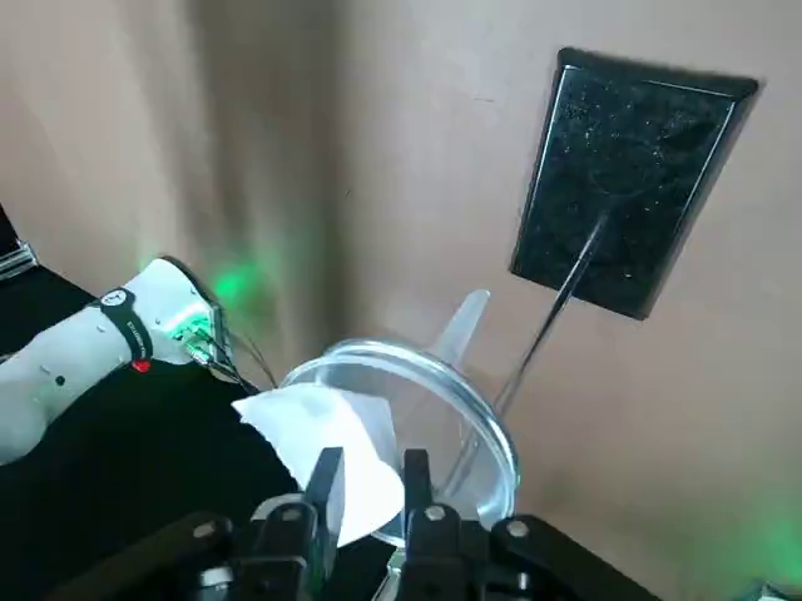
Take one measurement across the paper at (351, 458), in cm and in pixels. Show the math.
Actual size ≈ 5.3 cm
Opposite edges: (294, 384), (394, 514)
Size in the image = √((394 - 294)² + (514 - 384)²) = 164 px
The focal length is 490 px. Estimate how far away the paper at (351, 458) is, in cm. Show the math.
Distance = focal length · actual size / size in the image = 490 · 5.3 / 164 = 15.8 cm
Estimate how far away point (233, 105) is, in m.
0.58
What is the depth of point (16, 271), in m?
1.23
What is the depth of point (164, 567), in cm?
9.0
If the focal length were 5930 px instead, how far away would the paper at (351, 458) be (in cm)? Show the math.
Distance = focal length · actual size / size in the image = 5930 · 5.3 / 164 = 191.6 cm
